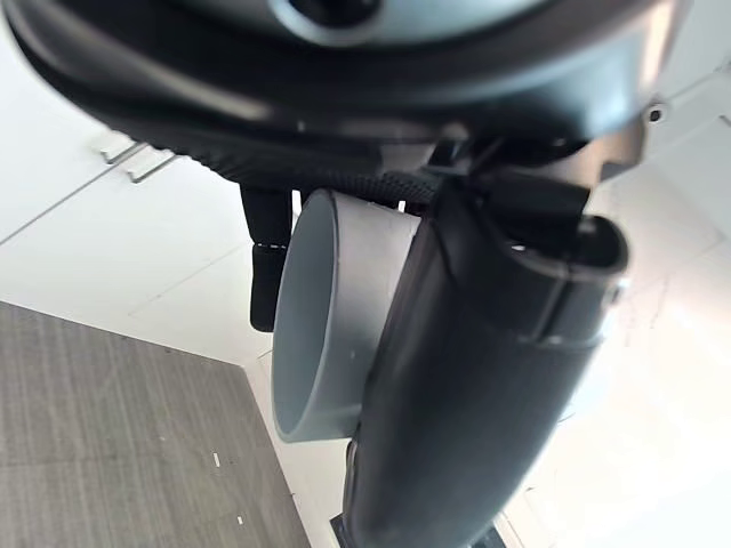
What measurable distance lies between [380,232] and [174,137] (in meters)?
0.054

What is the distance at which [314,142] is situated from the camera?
0.166ft

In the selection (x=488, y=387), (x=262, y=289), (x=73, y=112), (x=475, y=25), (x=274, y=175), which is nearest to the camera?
(x=475, y=25)

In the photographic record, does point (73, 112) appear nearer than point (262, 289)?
No

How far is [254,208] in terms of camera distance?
0.465ft

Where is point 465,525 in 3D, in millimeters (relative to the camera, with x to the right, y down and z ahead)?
(18, 52, 76)

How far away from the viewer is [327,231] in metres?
0.120

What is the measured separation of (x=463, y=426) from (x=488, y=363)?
0.049 feet

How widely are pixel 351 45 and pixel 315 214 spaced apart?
78mm

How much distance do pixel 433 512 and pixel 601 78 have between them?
82 mm

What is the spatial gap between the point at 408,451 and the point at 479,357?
0.027 m

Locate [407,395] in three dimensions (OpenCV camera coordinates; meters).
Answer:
(0.005, 0.021, 0.067)

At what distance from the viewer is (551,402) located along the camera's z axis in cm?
6.0

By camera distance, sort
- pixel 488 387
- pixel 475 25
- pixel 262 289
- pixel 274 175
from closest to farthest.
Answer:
1. pixel 475 25
2. pixel 488 387
3. pixel 274 175
4. pixel 262 289

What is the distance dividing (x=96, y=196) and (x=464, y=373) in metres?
0.986

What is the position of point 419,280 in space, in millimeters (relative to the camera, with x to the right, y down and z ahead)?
(7, -1, 62)

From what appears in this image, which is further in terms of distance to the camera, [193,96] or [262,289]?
[262,289]

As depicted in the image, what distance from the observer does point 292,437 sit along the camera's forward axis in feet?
0.319

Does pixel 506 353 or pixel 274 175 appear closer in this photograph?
pixel 506 353

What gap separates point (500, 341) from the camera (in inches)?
2.19

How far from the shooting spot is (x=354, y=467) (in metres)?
0.084

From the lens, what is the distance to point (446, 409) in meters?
0.064

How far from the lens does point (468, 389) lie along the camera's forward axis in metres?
0.061
